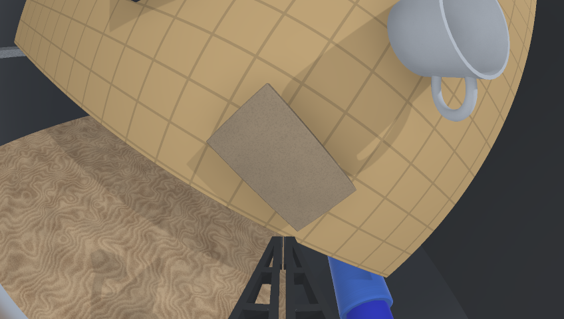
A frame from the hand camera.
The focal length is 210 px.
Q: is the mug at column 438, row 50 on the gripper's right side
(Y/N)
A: Y
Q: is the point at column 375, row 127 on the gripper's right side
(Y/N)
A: Y
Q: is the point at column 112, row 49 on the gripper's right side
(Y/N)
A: N
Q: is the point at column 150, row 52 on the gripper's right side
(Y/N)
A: N
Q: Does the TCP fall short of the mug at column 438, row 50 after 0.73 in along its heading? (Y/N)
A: Y
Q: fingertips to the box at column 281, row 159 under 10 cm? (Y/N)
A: Y
